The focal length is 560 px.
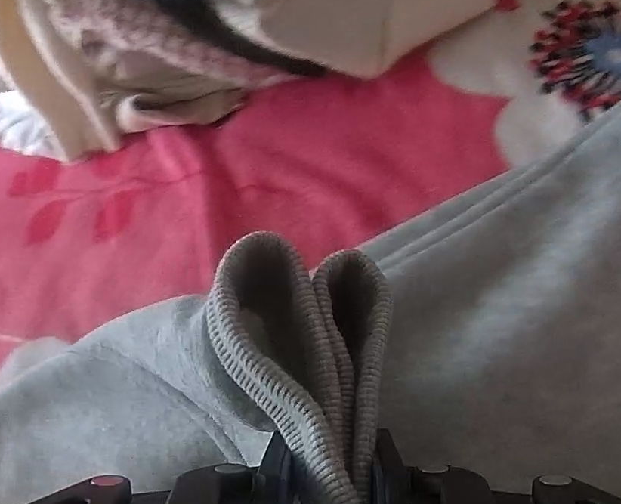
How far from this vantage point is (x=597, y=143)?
0.771 ft

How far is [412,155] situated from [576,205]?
0.317 ft

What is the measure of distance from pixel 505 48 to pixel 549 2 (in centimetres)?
5.7

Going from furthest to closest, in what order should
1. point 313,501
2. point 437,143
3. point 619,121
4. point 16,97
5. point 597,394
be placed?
point 16,97, point 437,143, point 619,121, point 597,394, point 313,501

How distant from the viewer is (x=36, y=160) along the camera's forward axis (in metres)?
0.475

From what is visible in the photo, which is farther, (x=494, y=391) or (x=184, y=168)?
(x=184, y=168)

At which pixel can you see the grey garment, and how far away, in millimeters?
[598,319], 202 millimeters

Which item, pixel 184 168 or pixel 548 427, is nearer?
pixel 548 427

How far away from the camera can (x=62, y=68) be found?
39.3 cm

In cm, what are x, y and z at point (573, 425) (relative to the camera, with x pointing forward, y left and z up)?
(18.8, -9.8, -6.3)

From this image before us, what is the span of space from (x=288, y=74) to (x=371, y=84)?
0.189ft

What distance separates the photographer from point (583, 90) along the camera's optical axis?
27.8cm

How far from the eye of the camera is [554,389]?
7.74 inches

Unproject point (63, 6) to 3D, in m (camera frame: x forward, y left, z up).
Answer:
(0.329, 0.164, 0.167)

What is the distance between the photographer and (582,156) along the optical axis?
236 mm

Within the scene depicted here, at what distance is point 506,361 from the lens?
208 mm

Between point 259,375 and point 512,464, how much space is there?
128 millimetres

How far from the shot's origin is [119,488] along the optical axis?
8.2 cm
